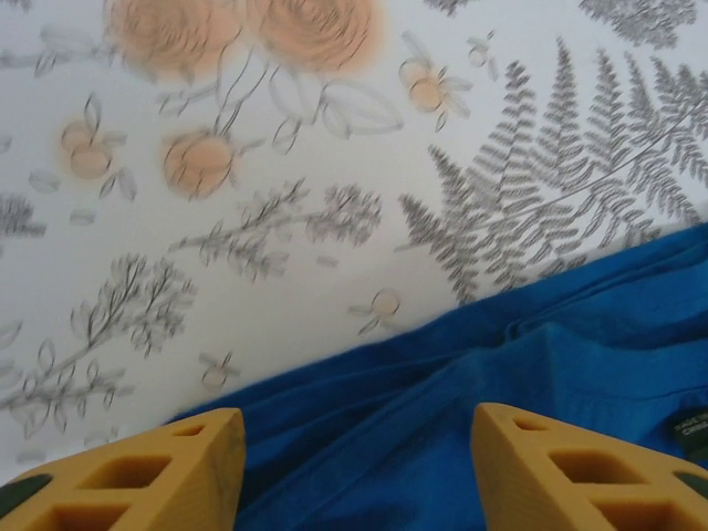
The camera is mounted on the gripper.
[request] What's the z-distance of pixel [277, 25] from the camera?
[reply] 12.6 cm
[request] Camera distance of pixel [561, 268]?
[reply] 14.8 cm
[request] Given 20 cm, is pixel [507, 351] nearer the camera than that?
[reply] yes
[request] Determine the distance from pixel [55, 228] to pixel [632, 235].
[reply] 18.4 cm
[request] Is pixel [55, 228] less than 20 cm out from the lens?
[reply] yes
